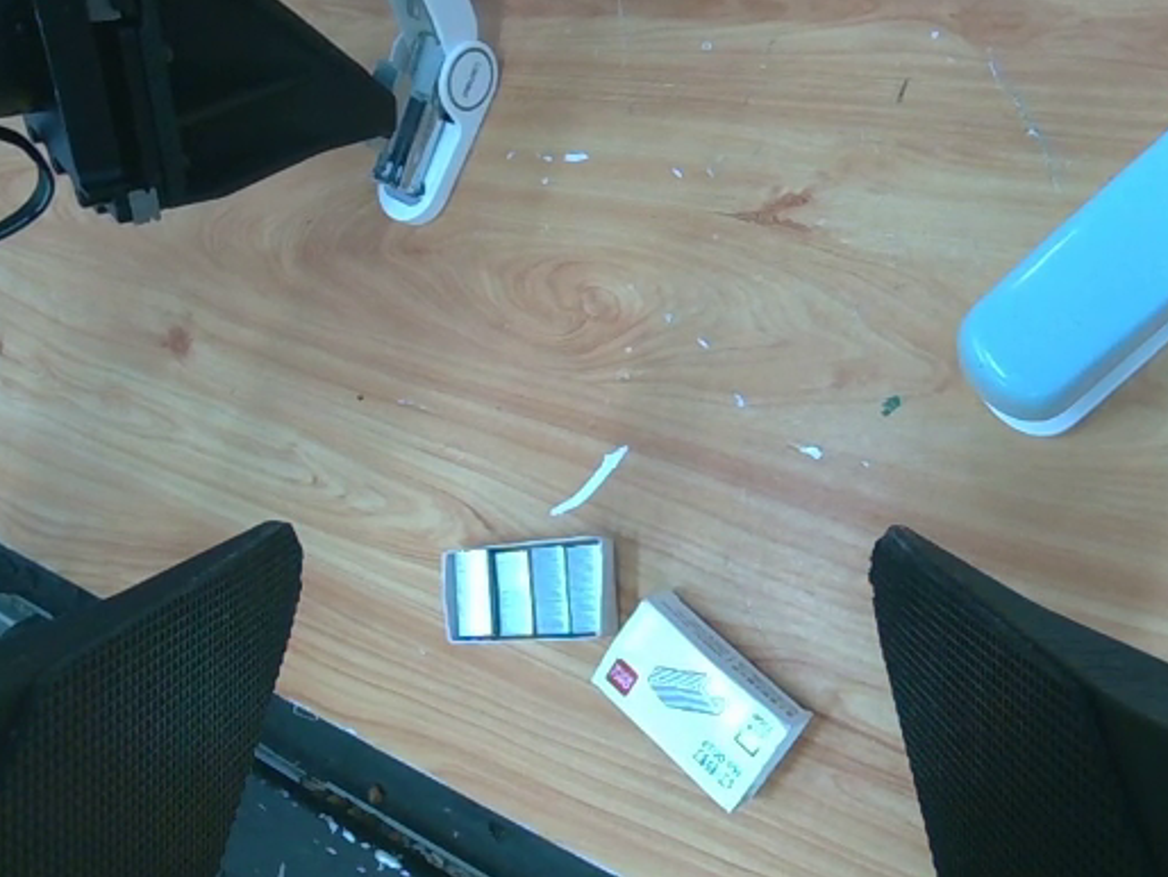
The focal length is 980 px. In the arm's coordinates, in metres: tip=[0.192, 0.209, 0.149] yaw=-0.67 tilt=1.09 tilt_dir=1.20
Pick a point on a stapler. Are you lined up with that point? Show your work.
Stapler: at (439, 69)
Where the gripper would land if lowered straight down: (842, 551)
Offset right in the picture: about -0.121 m
Offset up in the picture: about 0.156 m
Picture right, in the arm's axes = (cos(yaw), sin(yaw)) = (cos(-0.67), sin(-0.67)) = (0.784, -0.621)
Picture up, in the arm's axes = (-sin(yaw), cos(yaw)) = (0.621, 0.784)
Move = offset right * picture right + offset up * picture up = -0.121 * (0.784, -0.621) + 0.156 * (0.621, 0.784) = (0.002, 0.197) m
Target = tip + move = (0.192, 0.209) + (0.002, 0.197) = (0.194, 0.406) m
Distance to move = sqrt(0.002^2 + 0.197^2) = 0.197 m
Lined up (within 0.02 m)? 0.197 >= 0.02, so no
